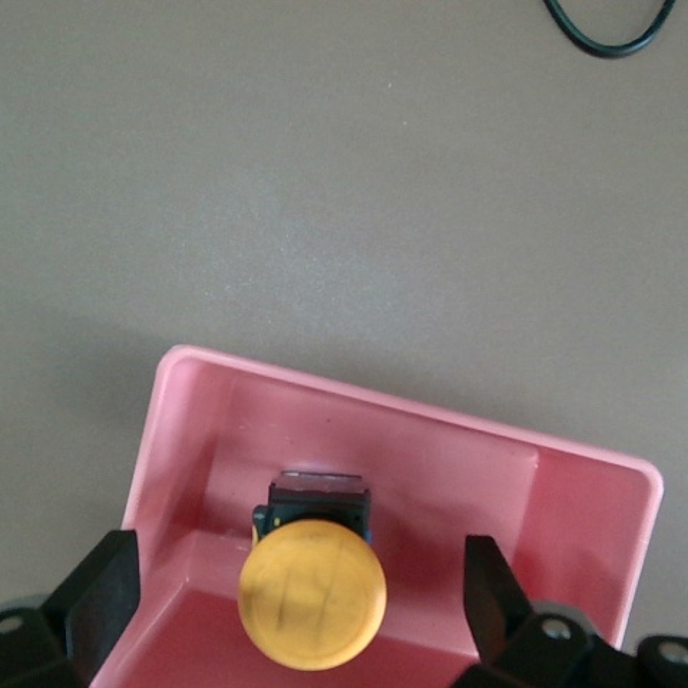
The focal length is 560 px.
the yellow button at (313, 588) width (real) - 4 centimetres
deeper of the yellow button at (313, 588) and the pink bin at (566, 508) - the pink bin
